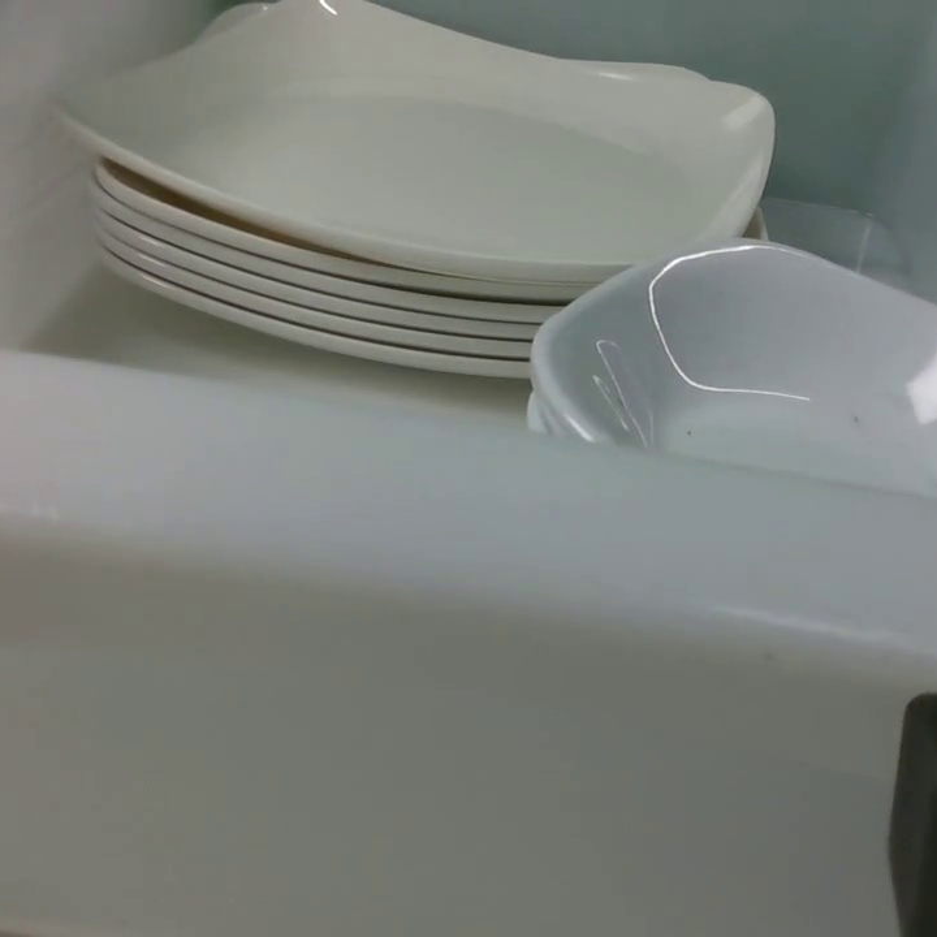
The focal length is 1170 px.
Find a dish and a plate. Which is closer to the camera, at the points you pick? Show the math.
Dish: at (847, 385), depth ≈ 29.6 cm
Plate: at (414, 145), depth ≈ 48.0 cm
Compare the depths: 29.6 < 48.0
Closer: dish
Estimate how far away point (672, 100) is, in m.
0.522
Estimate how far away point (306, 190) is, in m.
0.420
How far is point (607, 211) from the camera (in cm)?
45.4
